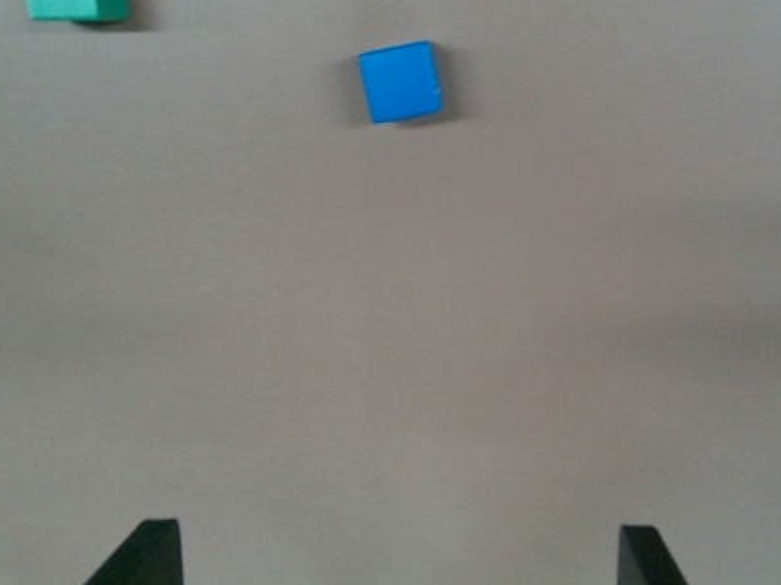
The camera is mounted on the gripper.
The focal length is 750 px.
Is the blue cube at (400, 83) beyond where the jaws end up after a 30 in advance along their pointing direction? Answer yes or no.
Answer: No
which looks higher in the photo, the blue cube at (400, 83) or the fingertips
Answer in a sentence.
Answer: In the photo, the blue cube at (400, 83) appears higher than the fingertips.
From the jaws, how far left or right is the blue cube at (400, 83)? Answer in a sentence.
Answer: To line the gripper up with the blue cube at (400, 83), it needs to move 2.6 cm left.
